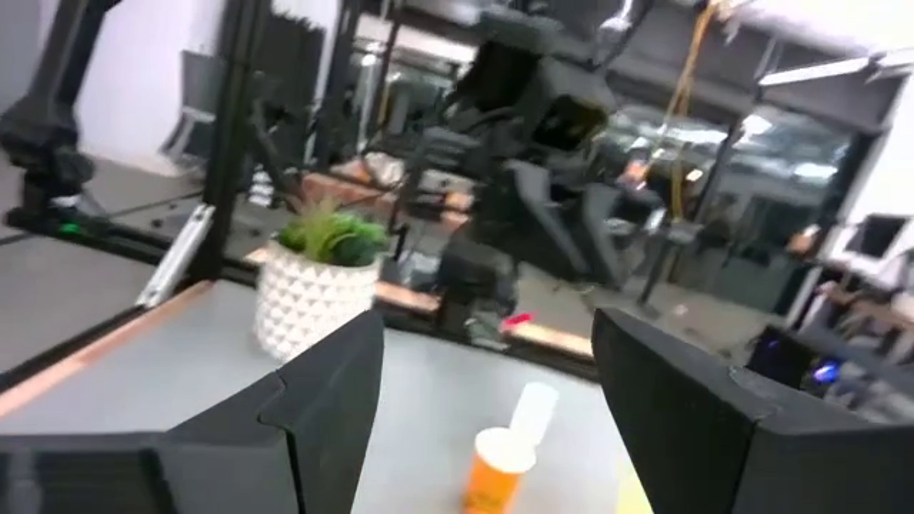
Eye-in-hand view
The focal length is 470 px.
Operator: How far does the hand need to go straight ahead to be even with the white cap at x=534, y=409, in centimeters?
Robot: ~30.6 centimeters.
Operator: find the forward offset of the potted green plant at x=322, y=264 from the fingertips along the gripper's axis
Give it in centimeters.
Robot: ~35.3 centimeters.
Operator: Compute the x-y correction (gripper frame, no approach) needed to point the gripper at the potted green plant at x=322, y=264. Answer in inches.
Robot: Left: 5.8 inches; down: 4.9 inches.
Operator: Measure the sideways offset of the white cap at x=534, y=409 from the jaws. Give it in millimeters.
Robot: Right: 75 millimeters.
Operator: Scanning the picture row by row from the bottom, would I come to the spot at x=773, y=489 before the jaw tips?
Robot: Yes.
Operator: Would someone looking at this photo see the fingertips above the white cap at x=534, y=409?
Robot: Yes.
